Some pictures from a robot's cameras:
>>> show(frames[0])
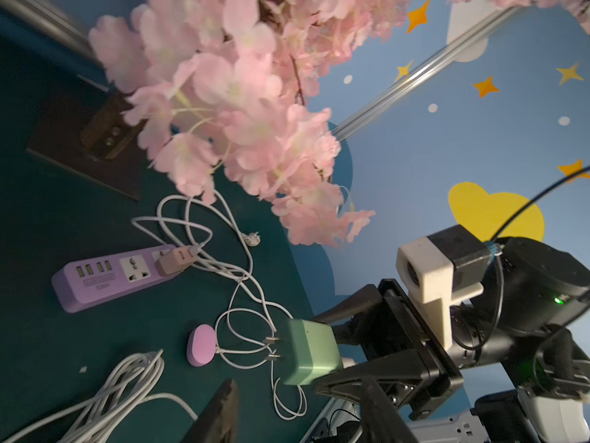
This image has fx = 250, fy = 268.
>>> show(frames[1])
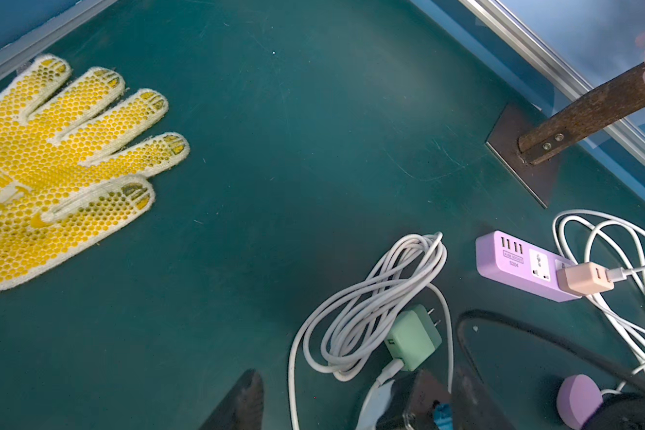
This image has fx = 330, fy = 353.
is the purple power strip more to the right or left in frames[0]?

left

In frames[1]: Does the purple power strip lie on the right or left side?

right

